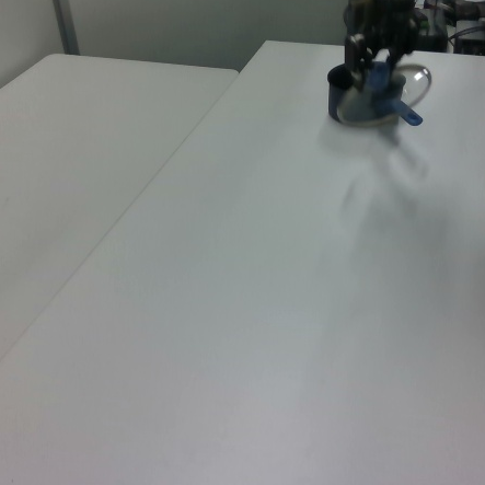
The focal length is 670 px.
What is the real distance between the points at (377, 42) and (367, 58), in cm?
3.1
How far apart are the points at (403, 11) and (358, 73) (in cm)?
13.2
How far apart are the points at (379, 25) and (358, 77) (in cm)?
10.5
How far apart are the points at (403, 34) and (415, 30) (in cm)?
2.3
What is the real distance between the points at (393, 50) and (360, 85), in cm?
7.8
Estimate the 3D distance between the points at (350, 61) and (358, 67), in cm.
1.6
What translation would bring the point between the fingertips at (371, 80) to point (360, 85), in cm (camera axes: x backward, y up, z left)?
2.2, -1.4, 2.4
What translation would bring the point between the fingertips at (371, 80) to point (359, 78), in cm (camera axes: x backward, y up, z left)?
3.0, -0.3, 2.7
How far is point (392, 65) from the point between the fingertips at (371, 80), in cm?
4.3
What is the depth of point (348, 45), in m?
1.10
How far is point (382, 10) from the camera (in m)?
1.05
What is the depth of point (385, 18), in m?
1.05
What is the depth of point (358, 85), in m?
1.16
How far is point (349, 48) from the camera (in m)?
1.10
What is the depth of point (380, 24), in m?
1.06
